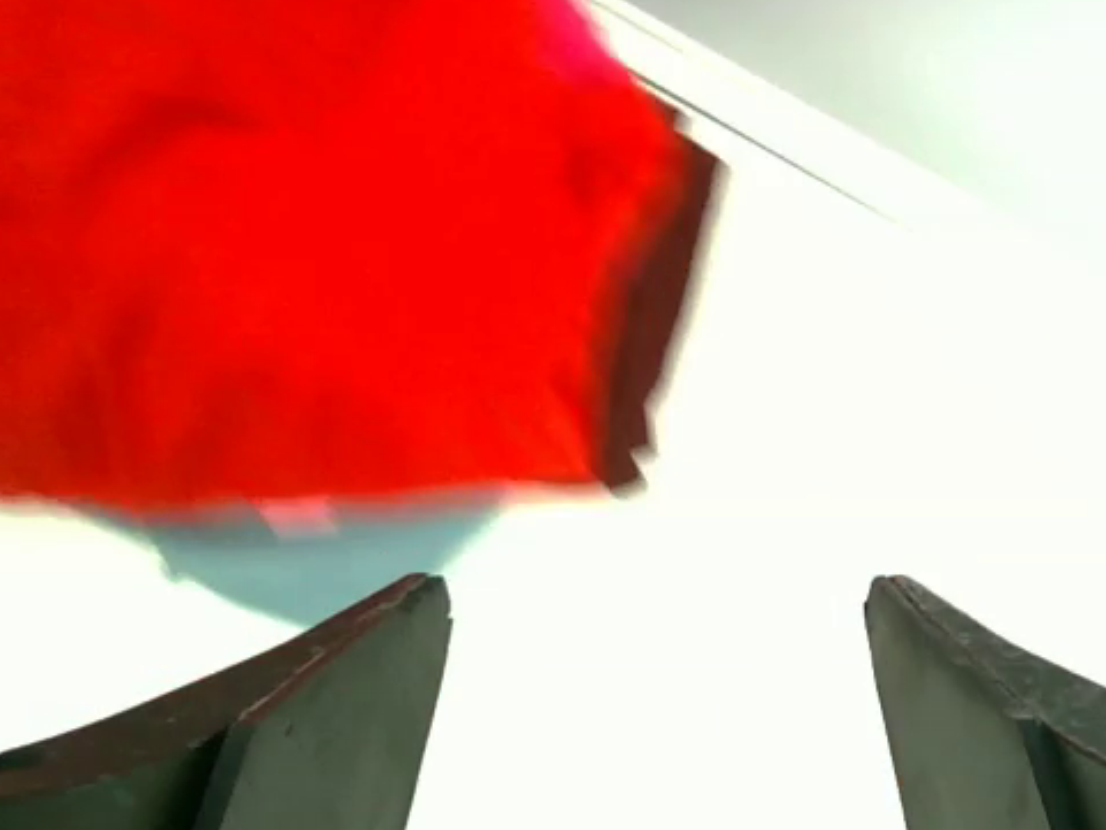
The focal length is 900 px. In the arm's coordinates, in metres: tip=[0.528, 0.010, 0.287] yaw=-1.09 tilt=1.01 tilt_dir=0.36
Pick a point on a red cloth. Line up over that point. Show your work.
Red cloth: pixel (297, 228)
Going straight down, the gripper lands at: (568, 589)
Error right in the picture ≈ -0.087 m
Error up in the picture ≈ 0.104 m
Picture right, in the arm's axes = (cos(yaw), sin(yaw)) = (cos(-1.09), sin(-1.09)) = (0.462, -0.887)
Picture up, in the arm's axes = (-sin(yaw), cos(yaw)) = (0.887, 0.462)
Move = error right · picture right + error up · picture up = -0.087 · (0.462, -0.887) + 0.104 · (0.887, 0.462) = (0.052, 0.125) m
Goal = tip + move = (0.528, 0.010) + (0.052, 0.125) = (0.580, 0.135) m
Length of the move = √(0.052² + 0.125²) = 0.135 m
Lined up before moving (within 0.02 m)? 0.135 ≥ 0.02, so no
